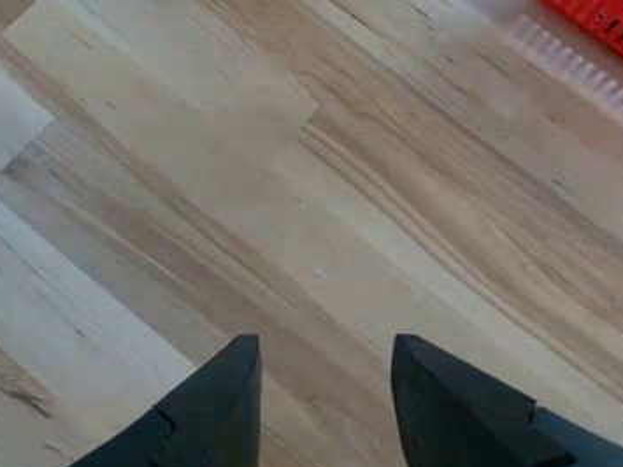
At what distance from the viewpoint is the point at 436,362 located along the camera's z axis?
0.092 m

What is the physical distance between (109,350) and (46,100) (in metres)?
0.117

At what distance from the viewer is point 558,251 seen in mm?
262

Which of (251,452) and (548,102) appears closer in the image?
(251,452)

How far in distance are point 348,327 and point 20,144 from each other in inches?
6.46

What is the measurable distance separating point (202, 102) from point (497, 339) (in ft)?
0.551

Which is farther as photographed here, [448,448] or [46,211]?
[46,211]

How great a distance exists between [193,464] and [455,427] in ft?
0.123

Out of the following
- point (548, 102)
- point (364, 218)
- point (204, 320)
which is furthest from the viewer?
point (548, 102)

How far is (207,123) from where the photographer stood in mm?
260

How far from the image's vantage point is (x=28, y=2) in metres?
0.267

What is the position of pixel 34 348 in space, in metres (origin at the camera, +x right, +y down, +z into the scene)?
(-0.112, 0.046, 0.221)

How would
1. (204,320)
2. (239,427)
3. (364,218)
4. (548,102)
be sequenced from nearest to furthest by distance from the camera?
(239,427) < (204,320) < (364,218) < (548,102)

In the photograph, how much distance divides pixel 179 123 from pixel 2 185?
0.266ft

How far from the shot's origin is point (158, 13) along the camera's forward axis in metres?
0.274

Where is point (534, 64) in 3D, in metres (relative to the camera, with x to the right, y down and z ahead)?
(0.110, -0.083, 0.291)

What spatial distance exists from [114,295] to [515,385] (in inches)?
6.77

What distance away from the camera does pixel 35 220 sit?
9.31 inches

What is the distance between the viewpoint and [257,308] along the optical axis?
9.36 inches

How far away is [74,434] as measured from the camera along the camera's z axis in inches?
8.41

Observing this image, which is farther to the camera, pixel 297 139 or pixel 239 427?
pixel 297 139

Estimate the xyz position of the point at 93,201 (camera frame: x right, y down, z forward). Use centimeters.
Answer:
(-9.4, -1.4, 24.2)

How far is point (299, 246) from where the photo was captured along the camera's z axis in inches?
9.76
